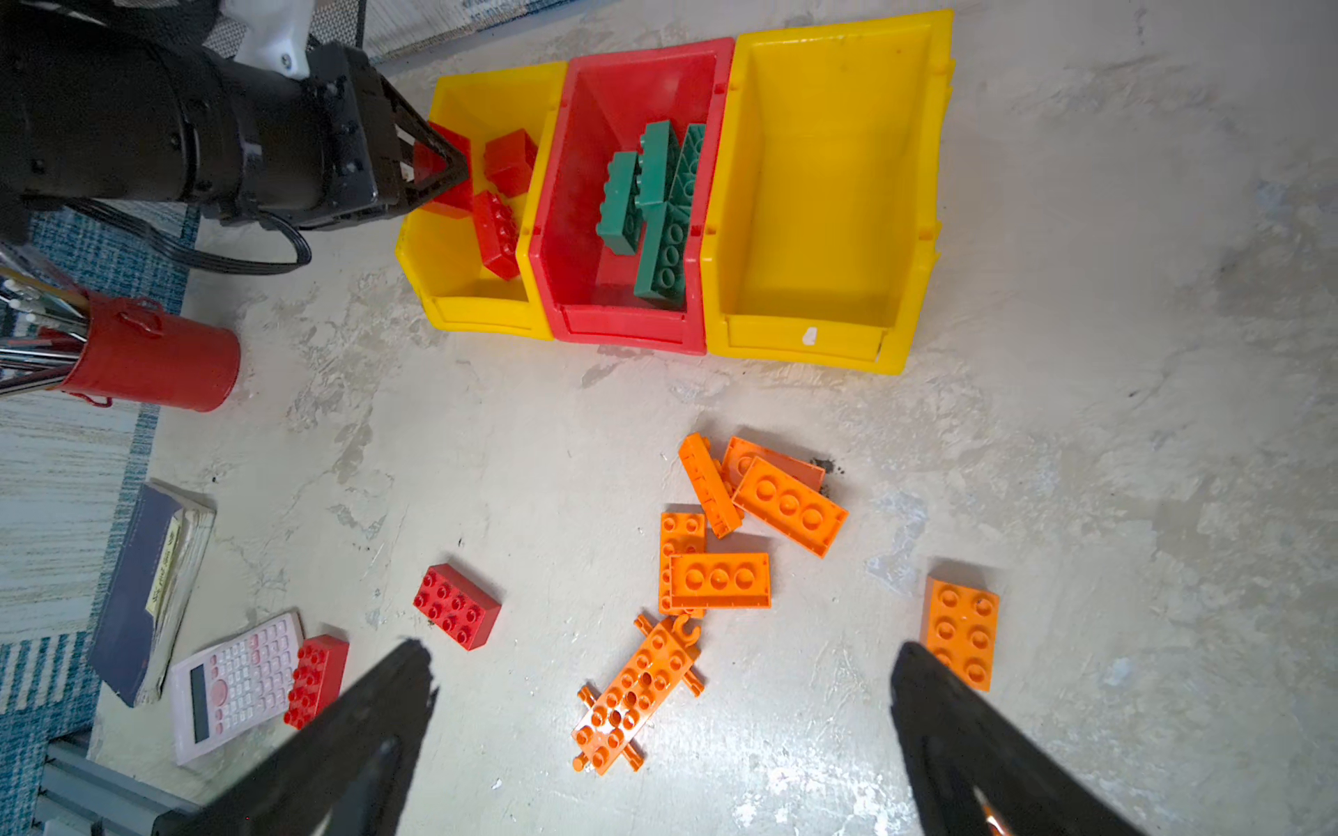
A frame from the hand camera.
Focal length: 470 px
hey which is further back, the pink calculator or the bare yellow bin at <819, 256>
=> The pink calculator.
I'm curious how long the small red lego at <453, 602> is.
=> ~2.6 in.
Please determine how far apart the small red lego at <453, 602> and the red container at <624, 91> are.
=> ~14.8 in.
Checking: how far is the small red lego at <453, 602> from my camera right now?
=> ~14.2 in.
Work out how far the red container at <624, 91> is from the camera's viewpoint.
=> ~13.4 in.
